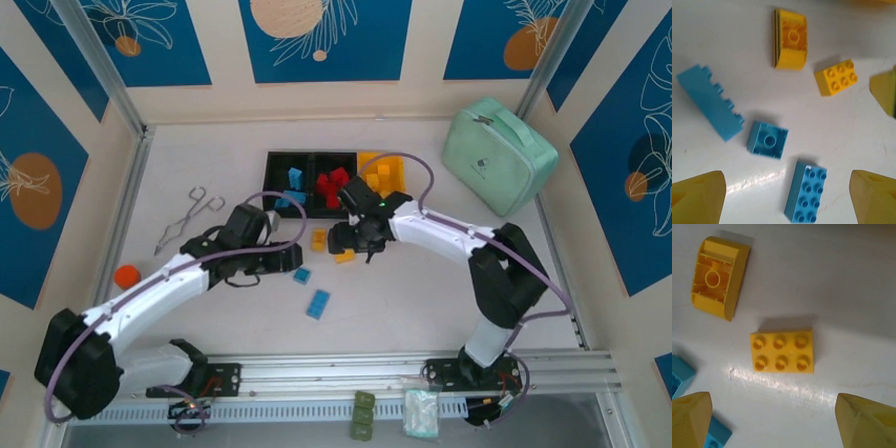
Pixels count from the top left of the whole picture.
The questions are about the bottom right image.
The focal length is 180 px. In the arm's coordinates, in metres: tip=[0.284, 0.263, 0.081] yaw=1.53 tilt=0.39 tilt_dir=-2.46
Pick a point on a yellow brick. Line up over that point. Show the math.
Yellow brick: pixel (781, 351)
Spot straight below the gripper: (790, 370)
Error right in the picture ≈ -0.007 m
Error up in the picture ≈ 0.014 m
Picture right, in the arm's axes = (cos(yaw), sin(yaw)) = (cos(1.53), sin(1.53)) = (0.041, 0.999)
Picture up, in the arm's axes = (-sin(yaw), cos(yaw)) = (-0.999, 0.041)
Move = error right × picture right + error up × picture up = -0.007 × (0.041, 0.999) + 0.014 × (-0.999, 0.041) = (-0.014, -0.006) m
Goal = tip + move = (0.284, 0.263) + (-0.014, -0.006) = (0.270, 0.257) m
Length of the move = √((-0.014)² + (-0.006)²) = 0.015 m
Lined up to begin with (within 0.02 m)? 0.015 < 0.02, so yes
